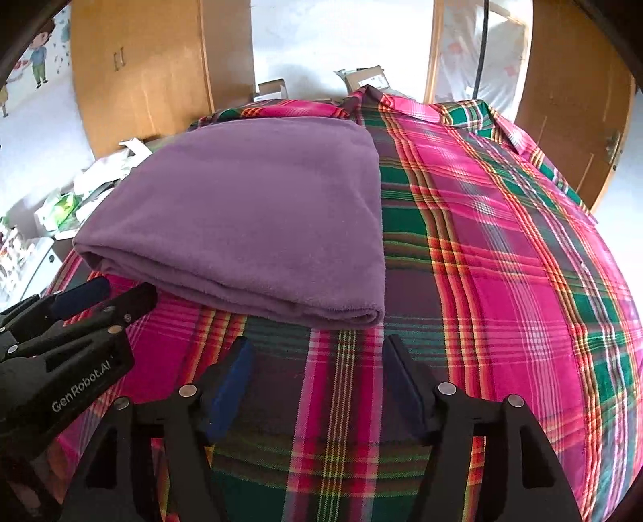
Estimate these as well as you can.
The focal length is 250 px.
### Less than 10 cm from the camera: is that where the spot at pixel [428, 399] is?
Yes

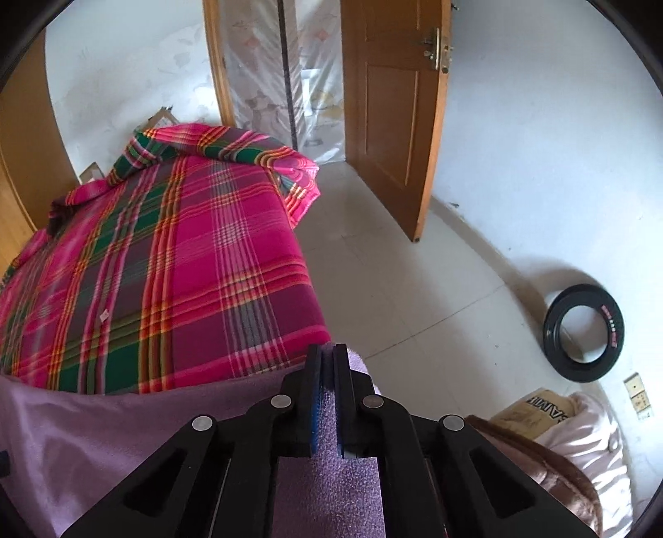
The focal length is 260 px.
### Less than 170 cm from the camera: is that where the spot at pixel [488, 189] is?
Yes

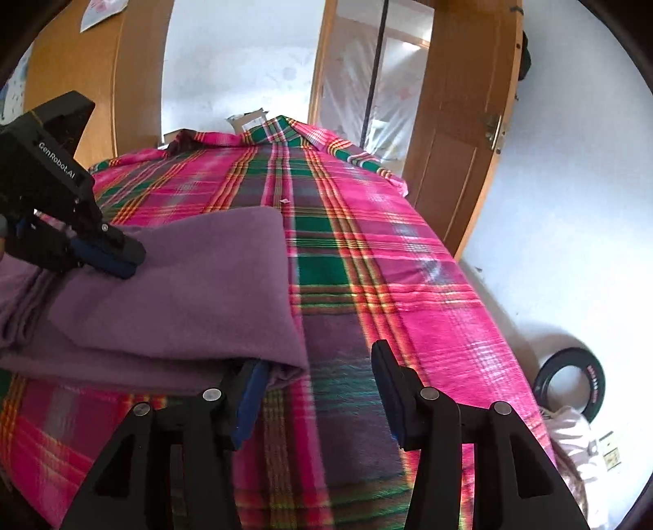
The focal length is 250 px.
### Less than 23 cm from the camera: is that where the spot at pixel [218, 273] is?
Yes

